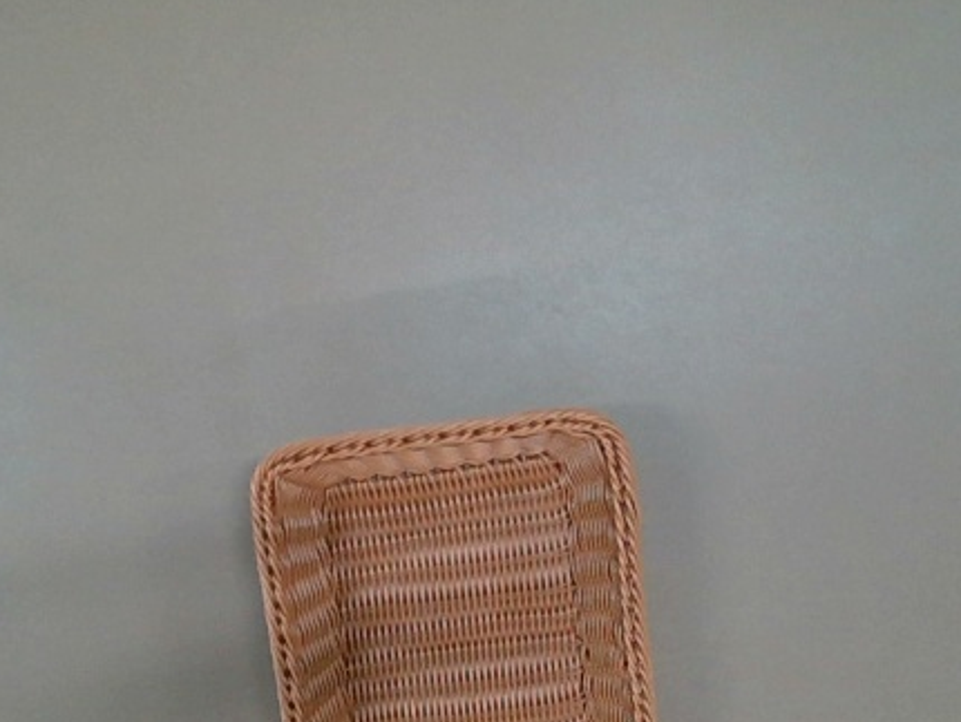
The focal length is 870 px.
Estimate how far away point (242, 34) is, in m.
0.57
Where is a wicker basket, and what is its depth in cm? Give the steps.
Position in the image: (452, 566)
Endpoints: (280, 695), (646, 653)
Size in the image = √((646 - 280)² + (695 - 653)²) = 368 px
Physical size ≈ 23.9 cm
Distance = focal length × physical size / size in the image = 870 × 23.9 / 368 = 56.5 cm
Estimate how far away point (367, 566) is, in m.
0.61
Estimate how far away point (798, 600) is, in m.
0.61
